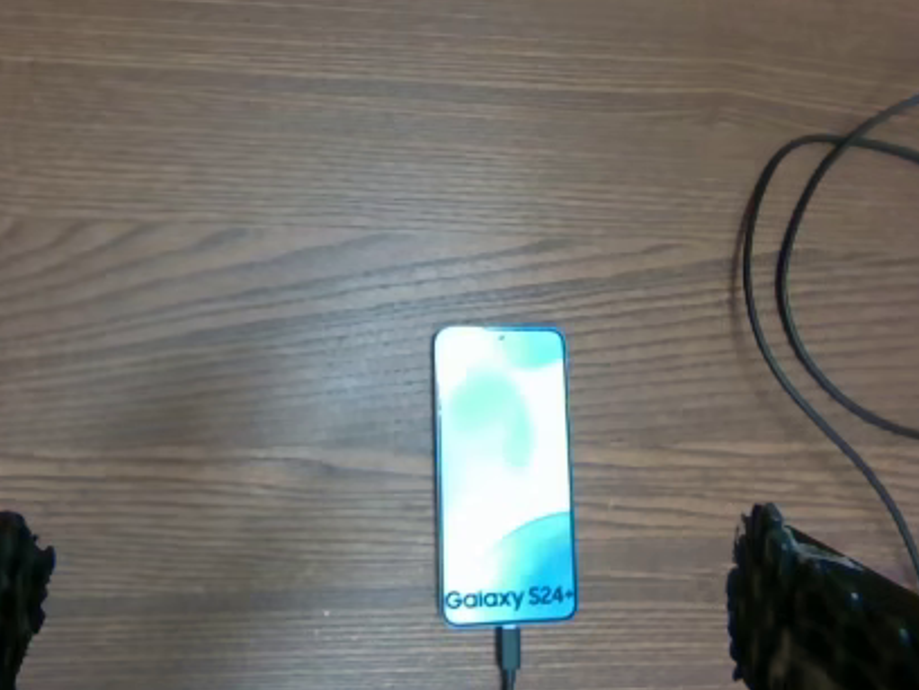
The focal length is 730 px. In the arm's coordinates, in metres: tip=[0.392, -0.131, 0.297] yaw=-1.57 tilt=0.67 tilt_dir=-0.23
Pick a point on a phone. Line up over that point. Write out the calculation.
Phone: at (501, 393)
Where the gripper would land: (288, 465)
Offset right in the image ≈ 0.114 m
Offset up in the image ≈ 0.040 m
Image right, in the arm's axes = (cos(yaw), sin(yaw)) = (cos(-1.57), sin(-1.57)) = (0.001, -1.000)
Image up, in the arm's axes = (-sin(yaw), cos(yaw)) = (1.000, 0.001)
Move = offset right × image right + offset up × image up = 0.114 × (0.001, -1.000) + 0.040 × (1.000, 0.001) = (0.040, -0.114) m
Goal = tip + move = (0.392, -0.131) + (0.040, -0.114) = (0.432, -0.245) m
Length of the move = √(0.040² + (-0.114)²) = 0.121 m
Lined up to begin with (within 0.02 m)? 0.121 ≥ 0.02, so no
